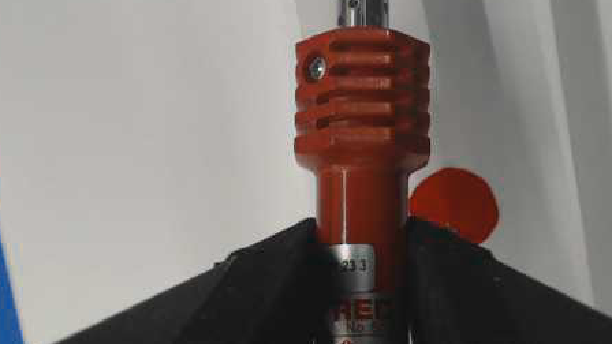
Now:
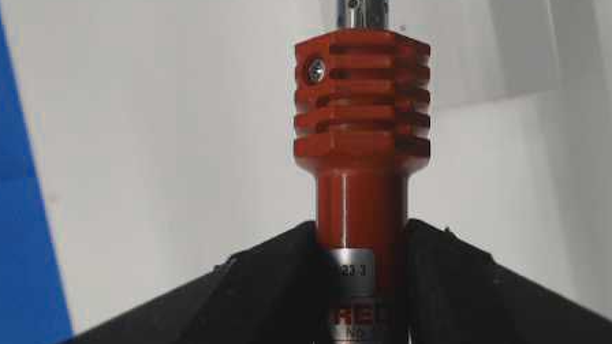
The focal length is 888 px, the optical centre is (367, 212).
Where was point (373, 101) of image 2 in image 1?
moved
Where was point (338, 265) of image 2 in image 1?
moved
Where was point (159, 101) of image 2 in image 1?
out of view
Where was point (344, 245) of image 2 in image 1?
moved
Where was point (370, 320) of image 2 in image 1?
moved
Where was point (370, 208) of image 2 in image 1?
moved
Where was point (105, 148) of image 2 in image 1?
out of view
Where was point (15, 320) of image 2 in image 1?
out of view
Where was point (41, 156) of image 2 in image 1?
out of view
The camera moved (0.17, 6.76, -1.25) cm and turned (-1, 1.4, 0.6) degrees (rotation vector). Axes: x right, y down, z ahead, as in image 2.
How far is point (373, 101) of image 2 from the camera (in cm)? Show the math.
Same point in image 1: it moved, so can't triangulate
Depth ≈ 15.0 cm
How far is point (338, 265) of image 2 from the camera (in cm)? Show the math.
Same point in image 1: it moved, so can't triangulate
Depth ≈ 15.1 cm
